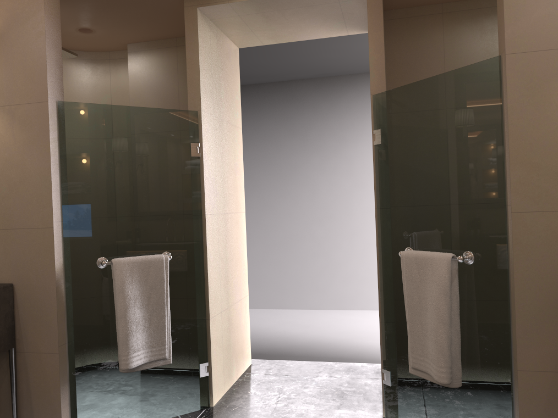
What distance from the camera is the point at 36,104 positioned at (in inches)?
97.7

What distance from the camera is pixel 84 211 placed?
5.75m

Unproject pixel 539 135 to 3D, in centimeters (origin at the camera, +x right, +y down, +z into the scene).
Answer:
(104, -29, 194)

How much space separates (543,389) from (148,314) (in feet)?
6.31

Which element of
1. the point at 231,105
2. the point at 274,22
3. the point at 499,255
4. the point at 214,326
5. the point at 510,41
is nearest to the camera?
the point at 510,41

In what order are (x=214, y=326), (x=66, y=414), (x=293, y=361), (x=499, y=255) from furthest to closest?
1. (x=499, y=255)
2. (x=293, y=361)
3. (x=214, y=326)
4. (x=66, y=414)

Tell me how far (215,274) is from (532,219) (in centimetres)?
184

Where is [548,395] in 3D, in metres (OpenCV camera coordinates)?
(1.08, 0.74, 1.95)

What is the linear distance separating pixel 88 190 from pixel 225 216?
320 centimetres

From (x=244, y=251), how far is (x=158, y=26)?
5.67 ft

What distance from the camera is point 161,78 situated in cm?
369

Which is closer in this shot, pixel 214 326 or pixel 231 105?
pixel 214 326

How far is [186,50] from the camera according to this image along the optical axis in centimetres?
296

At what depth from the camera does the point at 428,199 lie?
18.2 ft

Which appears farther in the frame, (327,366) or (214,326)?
(327,366)

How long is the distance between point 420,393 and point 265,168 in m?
2.97

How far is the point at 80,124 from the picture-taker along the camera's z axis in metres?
5.94

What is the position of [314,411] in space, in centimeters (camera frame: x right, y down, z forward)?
(21, 117, 283)

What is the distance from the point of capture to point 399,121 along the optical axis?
5.92m

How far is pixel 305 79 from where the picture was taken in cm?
557

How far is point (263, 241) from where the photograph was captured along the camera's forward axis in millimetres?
5718

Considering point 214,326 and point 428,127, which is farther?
point 428,127

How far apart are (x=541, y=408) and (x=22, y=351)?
2444 mm
